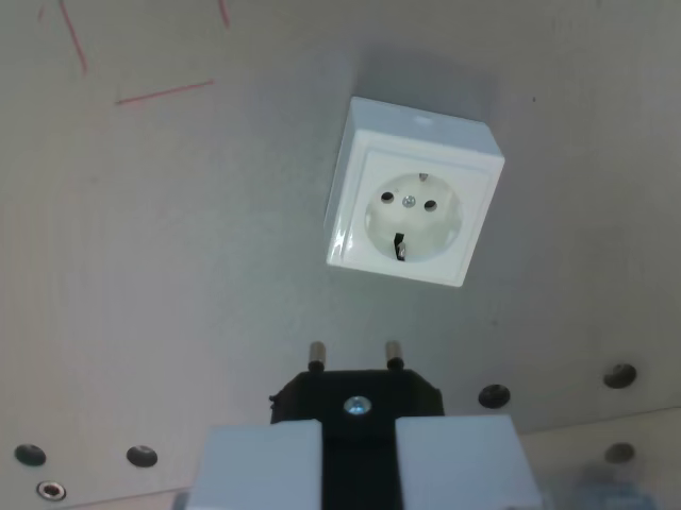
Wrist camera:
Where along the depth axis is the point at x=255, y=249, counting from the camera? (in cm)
Maybe 31.9 cm.

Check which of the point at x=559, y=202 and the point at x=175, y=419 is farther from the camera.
The point at x=175, y=419 is further.

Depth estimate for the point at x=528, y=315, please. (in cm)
About 34.0 cm.

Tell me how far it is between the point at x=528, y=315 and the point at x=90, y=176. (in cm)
~22.2 cm

